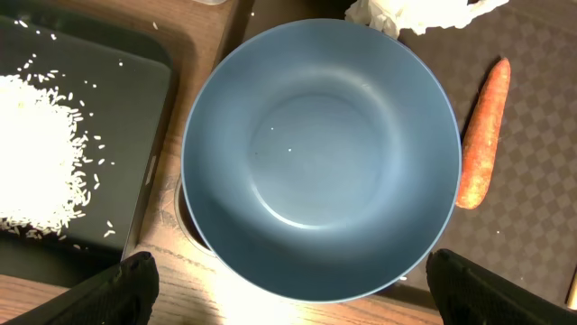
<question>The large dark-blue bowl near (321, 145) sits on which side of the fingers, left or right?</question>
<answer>right</answer>
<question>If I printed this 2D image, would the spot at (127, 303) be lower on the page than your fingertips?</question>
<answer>yes</answer>
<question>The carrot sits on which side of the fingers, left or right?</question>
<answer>right</answer>
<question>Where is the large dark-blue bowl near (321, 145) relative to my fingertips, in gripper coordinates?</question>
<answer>right by 1.0 inches, down by 1.0 inches, forward by 6.4 inches</answer>
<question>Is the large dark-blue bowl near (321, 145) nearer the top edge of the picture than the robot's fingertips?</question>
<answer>yes</answer>
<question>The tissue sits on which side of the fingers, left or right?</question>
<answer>right</answer>
